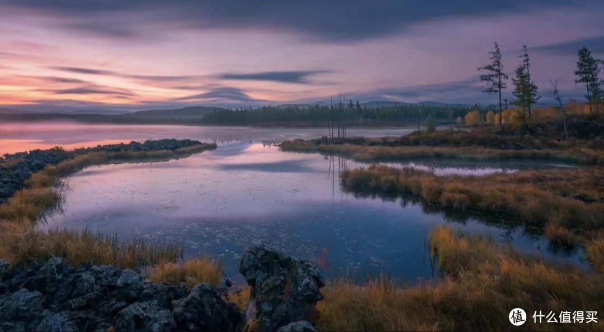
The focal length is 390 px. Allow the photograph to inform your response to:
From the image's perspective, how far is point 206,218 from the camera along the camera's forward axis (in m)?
13.8

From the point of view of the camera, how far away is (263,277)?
5.37m

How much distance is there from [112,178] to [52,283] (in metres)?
18.9

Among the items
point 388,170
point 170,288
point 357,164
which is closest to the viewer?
point 170,288

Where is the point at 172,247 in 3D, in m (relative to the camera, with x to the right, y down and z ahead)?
(-3.33, 2.09, 9.96)

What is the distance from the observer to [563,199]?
13211mm

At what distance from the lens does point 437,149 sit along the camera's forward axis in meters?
36.0

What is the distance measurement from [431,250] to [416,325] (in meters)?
5.84

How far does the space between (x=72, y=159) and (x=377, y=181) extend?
86.6 feet

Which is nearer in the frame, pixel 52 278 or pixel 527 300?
pixel 527 300

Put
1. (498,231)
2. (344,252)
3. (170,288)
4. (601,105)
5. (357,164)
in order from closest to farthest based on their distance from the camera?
(170,288), (344,252), (498,231), (357,164), (601,105)

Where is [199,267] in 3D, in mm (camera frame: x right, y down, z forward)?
(-2095, 2084, 7953)

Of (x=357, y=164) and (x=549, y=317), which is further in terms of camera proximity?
(x=357, y=164)

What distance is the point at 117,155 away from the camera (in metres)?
36.4

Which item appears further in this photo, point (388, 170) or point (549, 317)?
point (388, 170)

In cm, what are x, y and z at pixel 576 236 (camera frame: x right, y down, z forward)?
(746, 191, 1052)

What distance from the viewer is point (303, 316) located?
5082mm

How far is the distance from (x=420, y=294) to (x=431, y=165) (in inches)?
943

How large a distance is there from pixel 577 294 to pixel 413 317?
106 inches

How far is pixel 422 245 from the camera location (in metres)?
11.0

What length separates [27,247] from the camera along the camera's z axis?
8375 millimetres

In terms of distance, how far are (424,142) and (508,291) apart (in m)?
37.7

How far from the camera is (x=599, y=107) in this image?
53.2m
